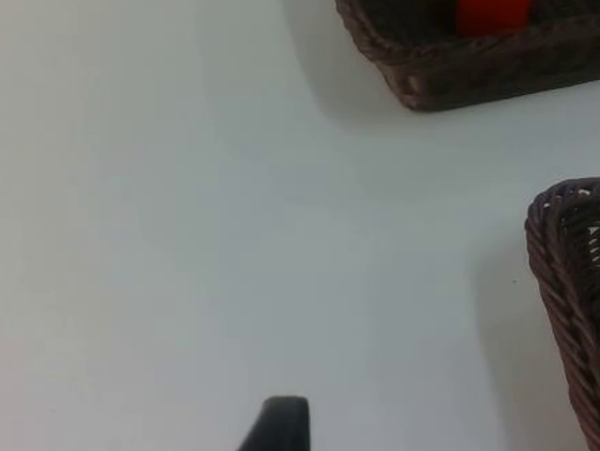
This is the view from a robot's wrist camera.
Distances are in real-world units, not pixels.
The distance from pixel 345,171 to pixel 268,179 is 0.051 m.
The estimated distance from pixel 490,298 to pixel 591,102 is 0.185 m.
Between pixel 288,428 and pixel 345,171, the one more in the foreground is pixel 288,428.
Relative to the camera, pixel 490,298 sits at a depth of 0.473 m.
